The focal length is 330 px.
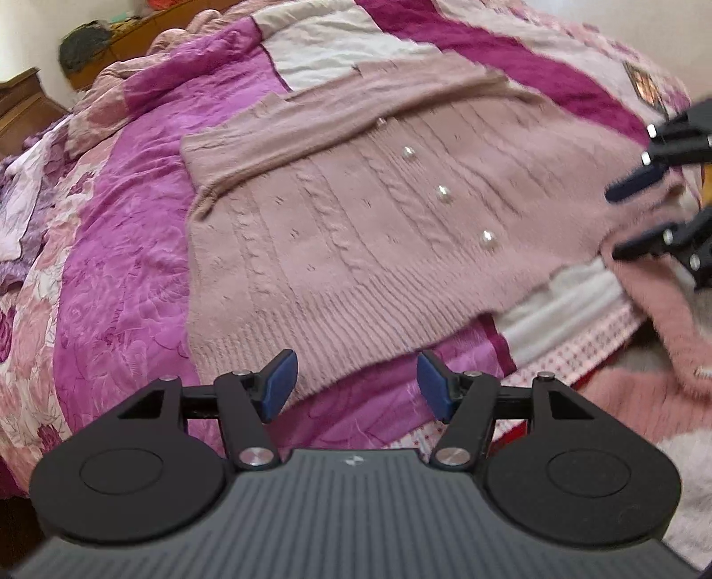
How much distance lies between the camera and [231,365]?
0.191 m

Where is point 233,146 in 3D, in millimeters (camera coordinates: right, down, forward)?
(-147, -159, 358)

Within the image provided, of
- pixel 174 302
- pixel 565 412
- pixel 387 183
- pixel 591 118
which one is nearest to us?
pixel 565 412

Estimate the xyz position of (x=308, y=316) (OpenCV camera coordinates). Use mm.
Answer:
(-30, 23, 208)

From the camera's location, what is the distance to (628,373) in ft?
0.405

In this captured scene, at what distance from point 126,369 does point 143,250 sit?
0.138 m

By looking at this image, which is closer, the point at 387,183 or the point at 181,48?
the point at 387,183

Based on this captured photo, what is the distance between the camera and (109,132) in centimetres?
61.8

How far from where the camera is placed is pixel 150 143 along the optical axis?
1.644 feet

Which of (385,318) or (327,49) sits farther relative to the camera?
(327,49)

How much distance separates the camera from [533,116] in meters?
0.327

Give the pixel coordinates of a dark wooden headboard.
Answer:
[22, 106]

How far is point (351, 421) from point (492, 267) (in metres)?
0.139

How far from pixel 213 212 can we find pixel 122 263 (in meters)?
0.130

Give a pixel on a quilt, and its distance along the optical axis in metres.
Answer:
(116, 285), 0.290 metres

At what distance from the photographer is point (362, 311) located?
207 mm

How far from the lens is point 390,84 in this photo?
1.241ft

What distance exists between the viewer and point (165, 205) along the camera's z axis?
34.8 cm

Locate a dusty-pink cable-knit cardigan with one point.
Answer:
[347,232]

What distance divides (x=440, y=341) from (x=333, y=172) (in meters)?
0.205
